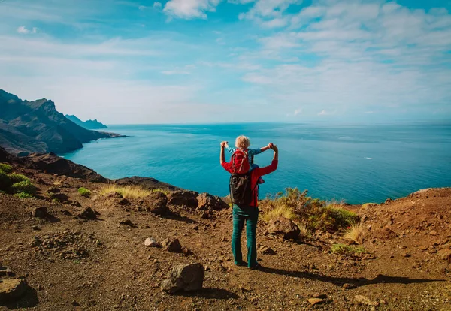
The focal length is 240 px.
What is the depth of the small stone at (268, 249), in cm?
525.4
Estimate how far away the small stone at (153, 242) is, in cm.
512.5
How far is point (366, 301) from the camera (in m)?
3.465
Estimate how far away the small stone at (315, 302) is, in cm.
345.7
